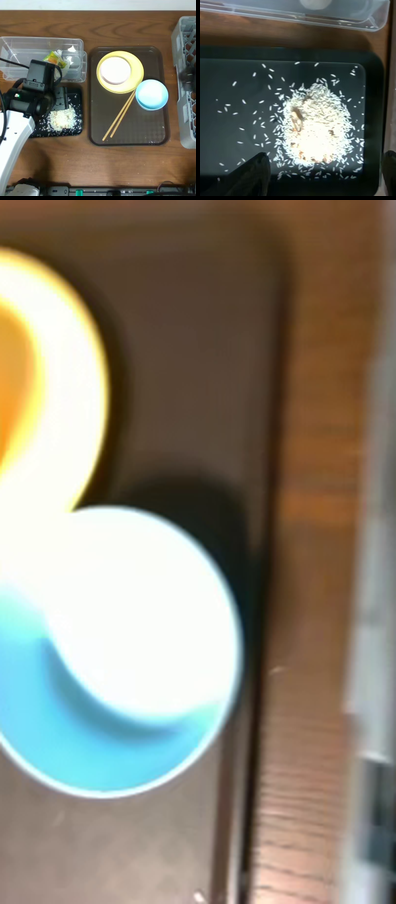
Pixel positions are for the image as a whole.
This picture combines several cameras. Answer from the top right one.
Question: Is the separation between the rice at 314,128 and the tool tip below 30 centimetres? True or false?
Answer: True

